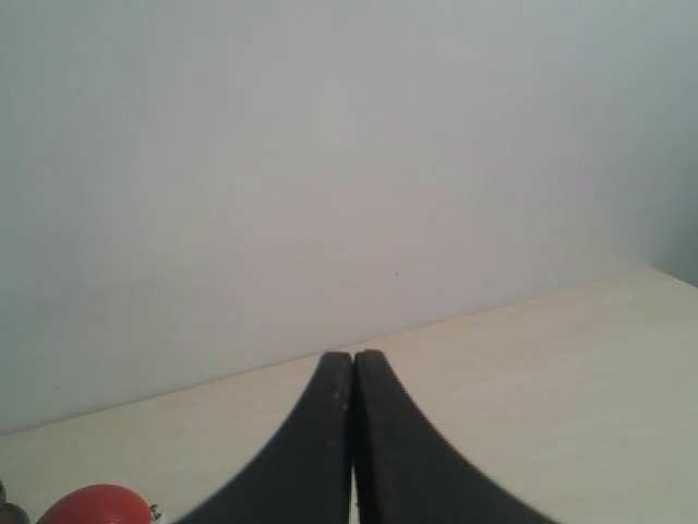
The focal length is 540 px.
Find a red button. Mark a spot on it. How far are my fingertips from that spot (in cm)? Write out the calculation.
Where the fingertips would meet: at (354, 392), depth ≈ 12.0 cm
Red button: at (96, 505), depth ≈ 39.4 cm
Forward = object depth - fingertip depth = 39.4 - 12.0 = 27.4 cm
Right of the fingertips ≈ -18.4 cm
Down from the fingertips ≈ 15.8 cm
Distance = √(forward² + right² + down²) = √(27.4² + (-18.4)² + 15.8²) = 36.6 cm
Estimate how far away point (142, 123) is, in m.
0.585
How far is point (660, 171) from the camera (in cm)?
67.7
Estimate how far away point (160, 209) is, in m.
0.616
